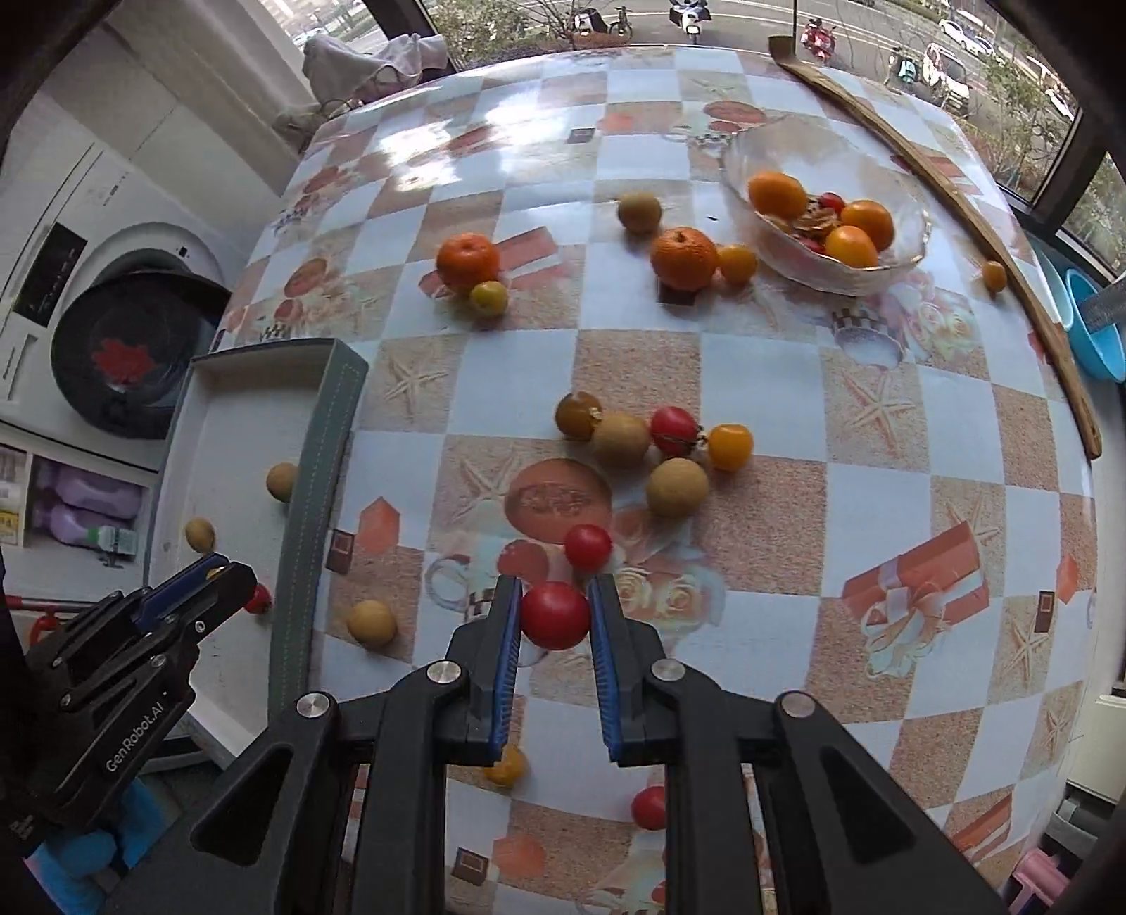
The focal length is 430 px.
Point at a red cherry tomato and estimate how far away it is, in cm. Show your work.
Location: (553, 611)
Endpoints: (555, 581), (555, 650)
Span in the image = 650 - 581 = 69 px
True span ~ 2.0 cm
Distance = focal length * true span / span in the image = 430 * 2.0 / 69 = 12.5 cm
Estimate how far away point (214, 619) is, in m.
0.13
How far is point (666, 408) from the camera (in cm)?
18.9
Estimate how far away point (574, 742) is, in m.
0.18
